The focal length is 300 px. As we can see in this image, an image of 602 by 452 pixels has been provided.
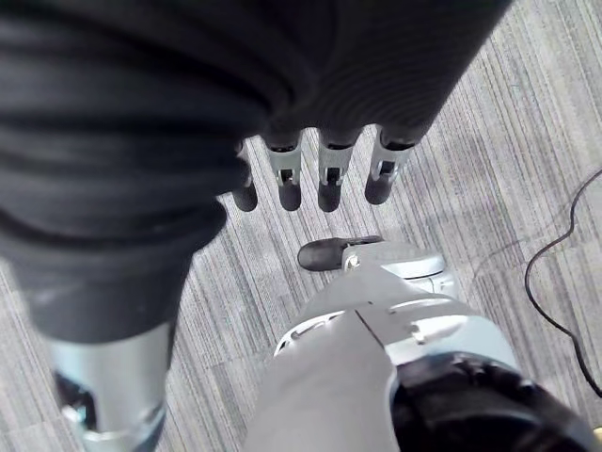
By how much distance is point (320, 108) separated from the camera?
0.082m

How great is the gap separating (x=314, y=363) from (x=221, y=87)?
12.9 cm

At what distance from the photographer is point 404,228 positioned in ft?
1.957

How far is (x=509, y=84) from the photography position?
0.549 meters

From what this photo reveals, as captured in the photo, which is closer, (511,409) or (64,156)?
(64,156)

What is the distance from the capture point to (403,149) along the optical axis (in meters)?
0.140

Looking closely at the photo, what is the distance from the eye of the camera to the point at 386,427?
8.9cm

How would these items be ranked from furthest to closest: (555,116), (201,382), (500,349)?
(201,382) → (555,116) → (500,349)

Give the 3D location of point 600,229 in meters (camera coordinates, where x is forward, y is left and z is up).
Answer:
(0.536, -0.574, 0.020)

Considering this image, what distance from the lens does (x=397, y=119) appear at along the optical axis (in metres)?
0.097

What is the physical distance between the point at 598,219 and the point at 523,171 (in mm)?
156

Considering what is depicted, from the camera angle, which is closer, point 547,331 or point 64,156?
point 64,156

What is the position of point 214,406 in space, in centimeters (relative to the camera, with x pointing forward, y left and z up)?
(71.7, 17.2, -39.9)

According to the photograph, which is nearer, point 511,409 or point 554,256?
point 511,409

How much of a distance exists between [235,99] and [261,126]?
0.069ft

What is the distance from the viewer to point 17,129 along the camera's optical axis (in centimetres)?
3.9

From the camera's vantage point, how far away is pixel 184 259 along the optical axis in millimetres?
60

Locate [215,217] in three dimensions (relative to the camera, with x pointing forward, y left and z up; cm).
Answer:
(6.4, 1.5, 0.5)

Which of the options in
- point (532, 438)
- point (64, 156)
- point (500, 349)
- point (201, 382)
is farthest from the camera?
point (201, 382)

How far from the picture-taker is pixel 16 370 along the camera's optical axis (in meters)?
0.768

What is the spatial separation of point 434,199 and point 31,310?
63.7 centimetres

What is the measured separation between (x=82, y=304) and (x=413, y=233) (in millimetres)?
619

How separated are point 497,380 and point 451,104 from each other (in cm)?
60.9
